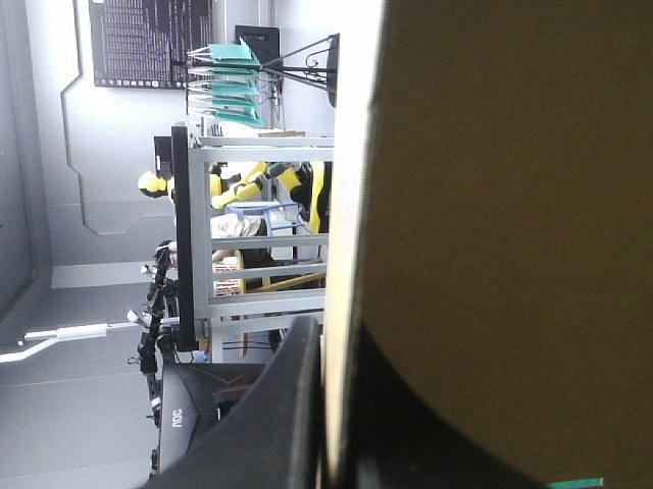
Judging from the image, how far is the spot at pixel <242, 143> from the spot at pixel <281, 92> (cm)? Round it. ~277cm
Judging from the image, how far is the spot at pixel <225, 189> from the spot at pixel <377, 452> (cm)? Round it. ~341cm
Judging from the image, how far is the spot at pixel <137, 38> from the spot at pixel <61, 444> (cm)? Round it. ~337cm
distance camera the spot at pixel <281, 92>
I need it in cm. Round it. ~447cm
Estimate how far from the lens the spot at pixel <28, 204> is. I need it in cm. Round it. ~478cm
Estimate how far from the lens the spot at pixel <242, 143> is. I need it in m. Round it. ~1.84m
